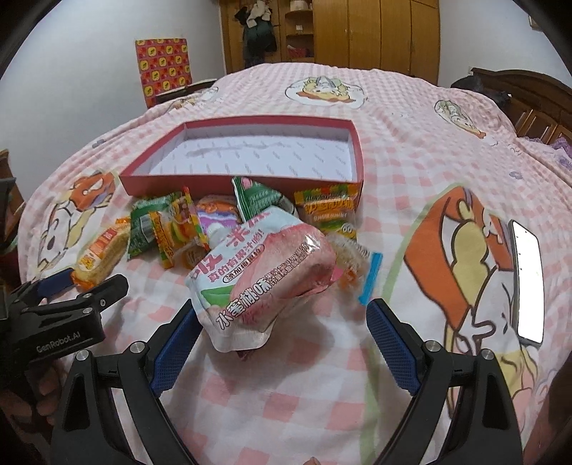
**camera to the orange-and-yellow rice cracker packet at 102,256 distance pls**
approx. 153 millimetres

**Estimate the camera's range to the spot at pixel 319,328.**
approx. 125 millimetres

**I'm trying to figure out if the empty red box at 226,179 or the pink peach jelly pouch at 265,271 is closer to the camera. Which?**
the pink peach jelly pouch

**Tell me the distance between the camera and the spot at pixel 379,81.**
approx. 639 millimetres

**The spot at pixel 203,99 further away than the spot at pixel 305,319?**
yes

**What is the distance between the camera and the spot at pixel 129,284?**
approx. 150 millimetres

